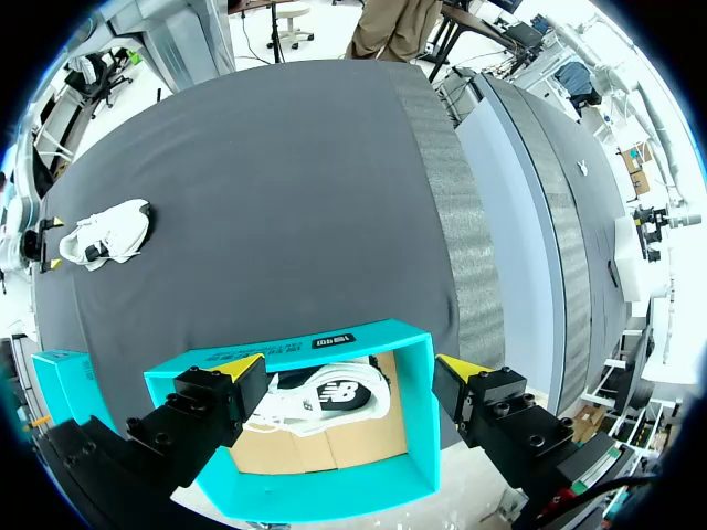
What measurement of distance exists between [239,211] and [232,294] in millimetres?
142

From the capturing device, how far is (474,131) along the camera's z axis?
2.315 ft

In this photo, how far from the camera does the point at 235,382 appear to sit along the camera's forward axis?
0.08m

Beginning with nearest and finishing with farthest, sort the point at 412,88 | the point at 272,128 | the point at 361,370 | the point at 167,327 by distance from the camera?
the point at 361,370 → the point at 167,327 → the point at 272,128 → the point at 412,88

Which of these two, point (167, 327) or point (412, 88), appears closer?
point (167, 327)

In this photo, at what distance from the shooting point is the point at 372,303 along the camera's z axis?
381 mm

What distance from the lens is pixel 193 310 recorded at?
1.098ft

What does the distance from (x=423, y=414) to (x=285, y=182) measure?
1.412 ft

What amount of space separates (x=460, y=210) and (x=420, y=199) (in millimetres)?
92

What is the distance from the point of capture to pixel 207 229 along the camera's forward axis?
0.35 metres

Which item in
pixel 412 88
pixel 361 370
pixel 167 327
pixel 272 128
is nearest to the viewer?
pixel 361 370

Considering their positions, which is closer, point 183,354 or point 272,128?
point 183,354

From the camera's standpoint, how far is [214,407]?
0.188ft

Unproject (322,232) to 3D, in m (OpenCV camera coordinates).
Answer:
(-0.049, -0.063, 0.379)

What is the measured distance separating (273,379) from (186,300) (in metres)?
0.22

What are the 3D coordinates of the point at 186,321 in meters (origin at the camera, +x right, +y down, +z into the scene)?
(-0.292, 0.090, 0.330)

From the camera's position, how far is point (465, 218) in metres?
0.42

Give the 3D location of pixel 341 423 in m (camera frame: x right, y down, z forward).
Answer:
(-0.013, 0.205, 0.265)

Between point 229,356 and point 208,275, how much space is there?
0.15m

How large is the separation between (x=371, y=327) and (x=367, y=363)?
0.06m

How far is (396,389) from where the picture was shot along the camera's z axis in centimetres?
37.1

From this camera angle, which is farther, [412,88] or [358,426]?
[412,88]

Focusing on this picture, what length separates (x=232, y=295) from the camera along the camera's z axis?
34.8cm
